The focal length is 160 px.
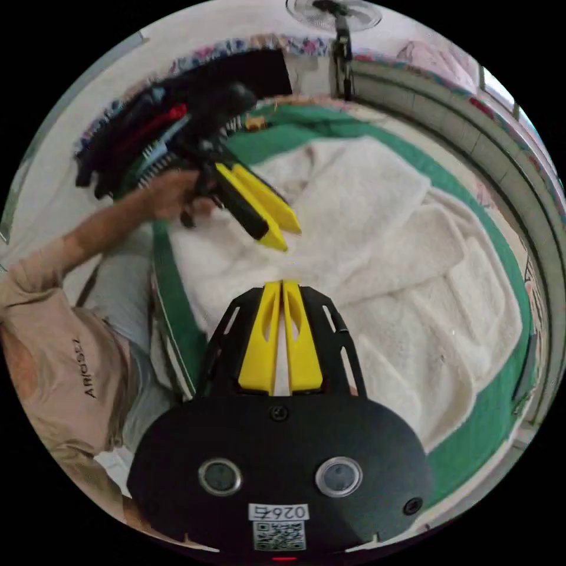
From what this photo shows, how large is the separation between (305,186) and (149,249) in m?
0.385

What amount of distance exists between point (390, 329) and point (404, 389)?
0.292 feet

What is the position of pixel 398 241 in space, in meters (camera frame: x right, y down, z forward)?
(0.188, -0.074, 0.227)

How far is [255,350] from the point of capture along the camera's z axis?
73 millimetres

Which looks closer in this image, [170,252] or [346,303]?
[346,303]

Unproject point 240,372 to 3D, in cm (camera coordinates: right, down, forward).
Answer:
(-1.8, 3.7, 6.4)

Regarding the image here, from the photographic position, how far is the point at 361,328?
209 mm

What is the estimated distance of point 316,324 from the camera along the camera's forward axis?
0.085 metres

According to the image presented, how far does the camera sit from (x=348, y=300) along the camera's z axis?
0.717 ft

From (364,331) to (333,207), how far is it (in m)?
0.198

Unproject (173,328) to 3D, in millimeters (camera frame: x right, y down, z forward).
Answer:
(-197, 73, 251)

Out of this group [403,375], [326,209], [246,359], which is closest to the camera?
[246,359]

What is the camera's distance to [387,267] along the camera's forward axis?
0.216 meters

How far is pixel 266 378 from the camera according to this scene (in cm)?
6.2

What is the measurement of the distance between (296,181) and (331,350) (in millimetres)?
313

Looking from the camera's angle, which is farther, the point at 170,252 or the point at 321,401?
the point at 170,252

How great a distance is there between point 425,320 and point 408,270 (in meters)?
0.079

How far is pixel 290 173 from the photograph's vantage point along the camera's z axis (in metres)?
0.296

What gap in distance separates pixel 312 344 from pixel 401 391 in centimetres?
20.4

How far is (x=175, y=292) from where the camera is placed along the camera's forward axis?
271mm

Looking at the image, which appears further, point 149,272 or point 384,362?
point 149,272

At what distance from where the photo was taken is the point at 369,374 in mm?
187

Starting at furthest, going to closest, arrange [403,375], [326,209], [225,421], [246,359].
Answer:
[326,209]
[403,375]
[246,359]
[225,421]
